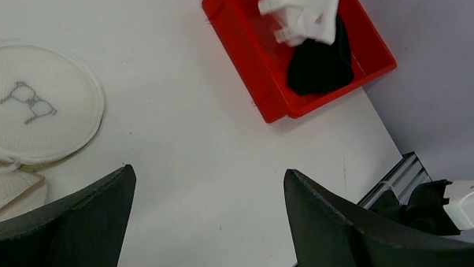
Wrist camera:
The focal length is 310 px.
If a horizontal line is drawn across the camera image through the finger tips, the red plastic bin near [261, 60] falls above it.
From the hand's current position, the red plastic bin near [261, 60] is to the right.
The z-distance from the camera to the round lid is 37 centimeters.
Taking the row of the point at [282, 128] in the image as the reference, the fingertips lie below it.
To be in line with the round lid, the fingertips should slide 22 centimeters to the left.
